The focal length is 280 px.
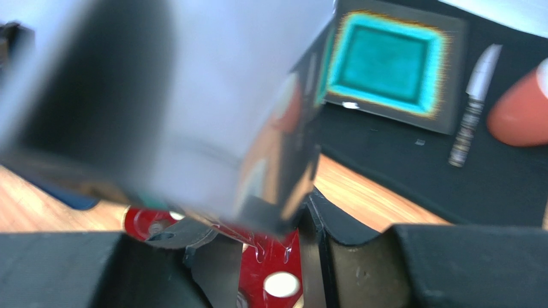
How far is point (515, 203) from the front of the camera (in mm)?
346

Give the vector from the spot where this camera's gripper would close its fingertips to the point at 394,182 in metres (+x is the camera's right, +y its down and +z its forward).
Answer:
(0.164, 0.021, 0.214)

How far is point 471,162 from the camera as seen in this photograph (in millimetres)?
371

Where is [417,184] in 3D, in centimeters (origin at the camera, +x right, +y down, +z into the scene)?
(19.4, 4.1, 36.1)

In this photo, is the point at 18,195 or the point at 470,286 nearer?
the point at 470,286

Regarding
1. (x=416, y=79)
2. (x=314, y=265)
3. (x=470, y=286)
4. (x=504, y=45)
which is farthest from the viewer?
(x=504, y=45)

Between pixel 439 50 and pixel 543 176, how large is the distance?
0.730 ft

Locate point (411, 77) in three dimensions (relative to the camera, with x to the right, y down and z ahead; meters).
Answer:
(0.212, -0.113, 0.412)

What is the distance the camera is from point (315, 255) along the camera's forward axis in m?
0.09

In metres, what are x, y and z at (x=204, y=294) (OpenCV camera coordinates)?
(-0.016, 0.035, 0.068)

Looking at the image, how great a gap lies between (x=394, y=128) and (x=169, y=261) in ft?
1.31

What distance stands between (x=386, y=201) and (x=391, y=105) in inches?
5.36

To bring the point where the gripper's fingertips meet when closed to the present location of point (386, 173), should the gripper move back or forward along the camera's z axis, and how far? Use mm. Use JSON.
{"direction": "forward", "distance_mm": 218}

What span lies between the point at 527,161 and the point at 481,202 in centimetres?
9.5

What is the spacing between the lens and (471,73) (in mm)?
420

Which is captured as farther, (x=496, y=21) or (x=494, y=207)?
(x=496, y=21)

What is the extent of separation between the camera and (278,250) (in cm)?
34.7

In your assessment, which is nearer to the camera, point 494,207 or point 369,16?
point 494,207

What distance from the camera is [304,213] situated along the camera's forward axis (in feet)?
0.36

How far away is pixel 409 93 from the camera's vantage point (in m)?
0.40

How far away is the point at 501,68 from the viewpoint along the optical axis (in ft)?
1.38

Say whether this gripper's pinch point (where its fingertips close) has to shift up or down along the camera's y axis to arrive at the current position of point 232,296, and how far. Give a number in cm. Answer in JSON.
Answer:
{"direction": "down", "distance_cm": 4.1}

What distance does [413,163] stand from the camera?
1.221 ft

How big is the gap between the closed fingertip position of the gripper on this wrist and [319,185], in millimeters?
238

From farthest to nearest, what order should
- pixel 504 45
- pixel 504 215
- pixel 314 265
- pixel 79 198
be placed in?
pixel 504 45 → pixel 79 198 → pixel 504 215 → pixel 314 265

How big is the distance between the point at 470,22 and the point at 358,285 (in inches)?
22.32

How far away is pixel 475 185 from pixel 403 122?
4.84 inches
